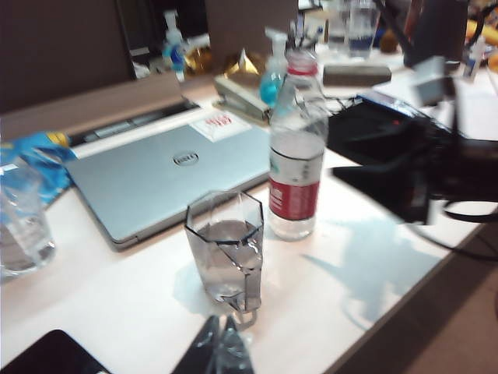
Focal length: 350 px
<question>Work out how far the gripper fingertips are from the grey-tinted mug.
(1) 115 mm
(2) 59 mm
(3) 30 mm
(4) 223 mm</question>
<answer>4</answer>
